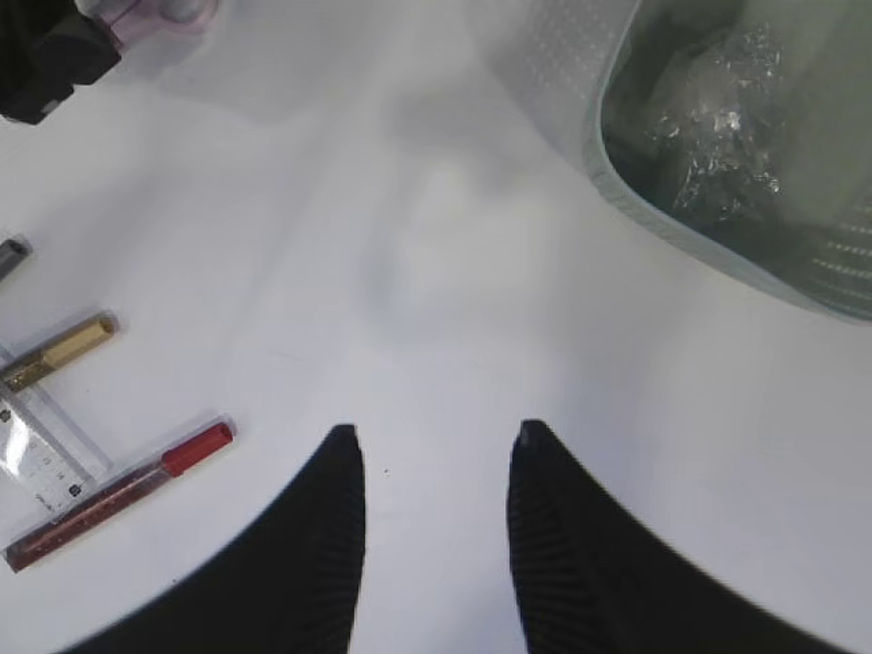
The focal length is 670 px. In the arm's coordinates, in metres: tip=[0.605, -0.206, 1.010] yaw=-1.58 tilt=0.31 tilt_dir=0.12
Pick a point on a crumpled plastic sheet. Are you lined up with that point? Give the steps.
Crumpled plastic sheet: pixel (707, 108)
Where the gripper would land: (440, 300)
Gap right in the image: about 0.115 m
Gap up in the image: about 0.087 m
Image right, in the arm's axes = (cos(yaw), sin(yaw)) = (cos(-1.58), sin(-1.58)) = (-0.009, -1.000)
Image up, in the arm's axes = (-sin(yaw), cos(yaw)) = (1.000, -0.009)
Move = gap right * image right + gap up * image up = 0.115 * (-0.009, -1.000) + 0.087 * (1.000, -0.009) = (0.086, -0.116) m
New position = tip + move = (0.605, -0.206) + (0.086, -0.116) = (0.691, -0.322) m
Length of the move = sqrt(0.086^2 + (-0.116)^2) = 0.144 m
Lined up (within 0.02 m)? 0.144 >= 0.02, so no
